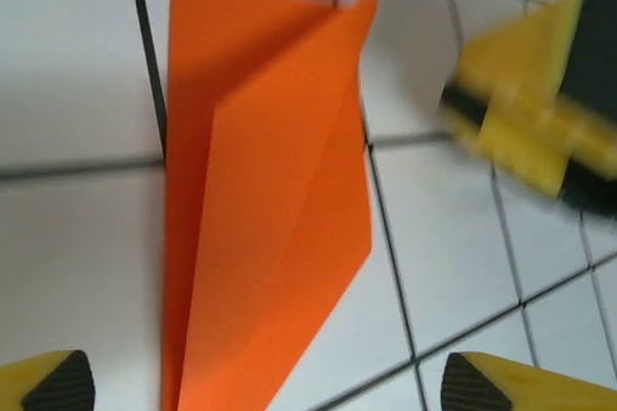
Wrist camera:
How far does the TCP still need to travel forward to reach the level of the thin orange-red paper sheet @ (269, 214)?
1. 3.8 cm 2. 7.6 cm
2.
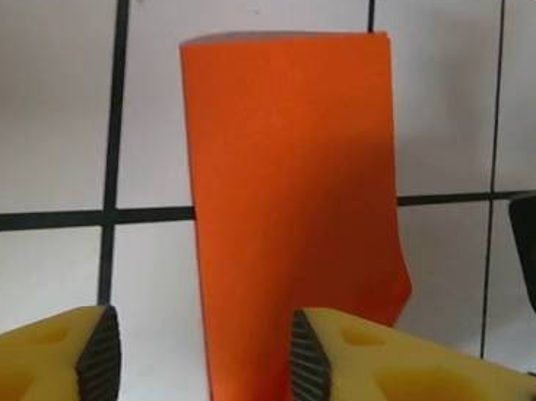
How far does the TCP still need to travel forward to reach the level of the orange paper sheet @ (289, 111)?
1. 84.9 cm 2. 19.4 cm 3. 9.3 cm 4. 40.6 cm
3.
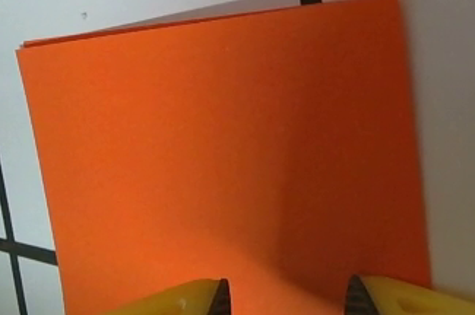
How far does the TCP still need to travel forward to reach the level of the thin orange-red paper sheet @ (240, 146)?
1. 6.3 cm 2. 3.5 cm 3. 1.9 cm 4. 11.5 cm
3.
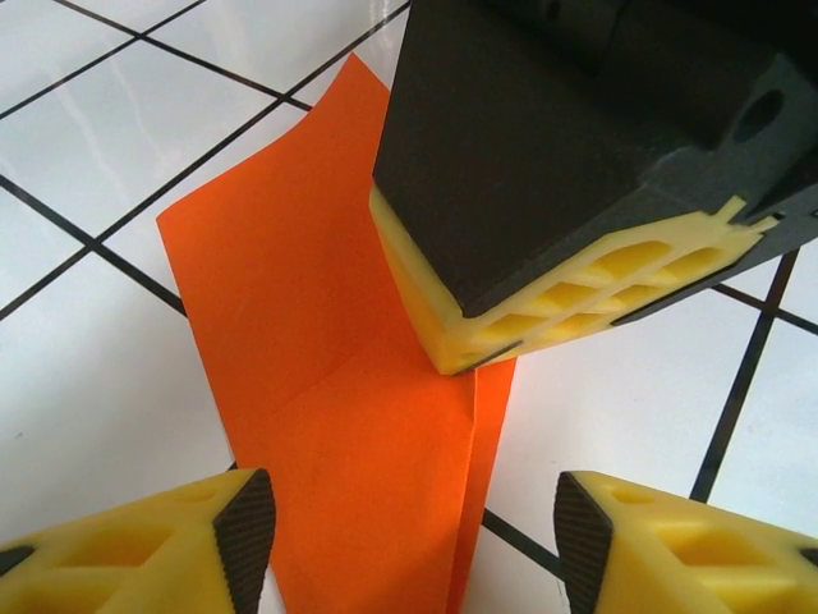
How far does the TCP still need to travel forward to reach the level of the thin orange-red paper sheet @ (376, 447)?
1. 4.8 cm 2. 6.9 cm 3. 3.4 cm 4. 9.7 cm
3.
